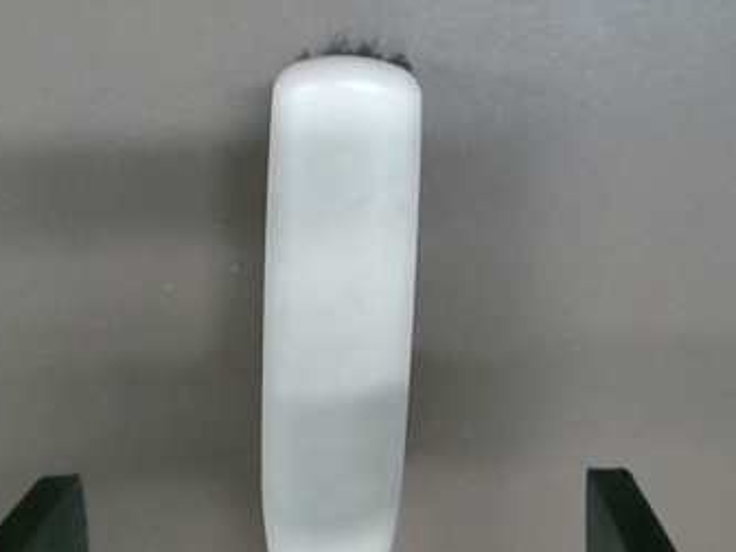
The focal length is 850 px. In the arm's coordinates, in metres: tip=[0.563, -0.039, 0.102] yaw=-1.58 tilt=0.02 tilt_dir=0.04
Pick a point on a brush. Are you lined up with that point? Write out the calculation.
Brush: at (347, 110)
Where the gripper would land: (347, 408)
Error right in the image ~ 0.001 m
Error up in the image ~ 0.072 m
Image right, in the arm's axes = (cos(yaw), sin(yaw)) = (cos(-1.58), sin(-1.58)) = (-0.009, -1.000)
Image up, in the arm's axes = (-sin(yaw), cos(yaw)) = (1.000, -0.009)
Move = error right * image right + error up * image up = 0.001 * (-0.009, -1.000) + 0.072 * (1.000, -0.009) = (0.072, -0.002) m
Target = tip + move = (0.563, -0.039) + (0.072, -0.002) = (0.635, -0.041) m
Distance to move = sqrt(0.072**2 + (-0.002)**2) = 0.072 m
Lined up (within 0.02 m)? 0.072 >= 0.02, so no
